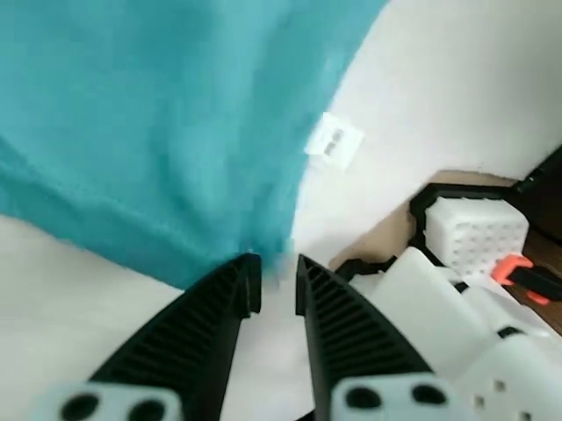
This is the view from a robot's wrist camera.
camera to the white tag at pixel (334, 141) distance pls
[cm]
15.2 centimetres

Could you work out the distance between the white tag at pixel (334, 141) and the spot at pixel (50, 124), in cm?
9.4 centimetres

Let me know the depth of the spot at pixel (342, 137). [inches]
6.0 inches

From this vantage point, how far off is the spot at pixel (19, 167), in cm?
11.6 centimetres

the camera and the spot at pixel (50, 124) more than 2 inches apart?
Yep

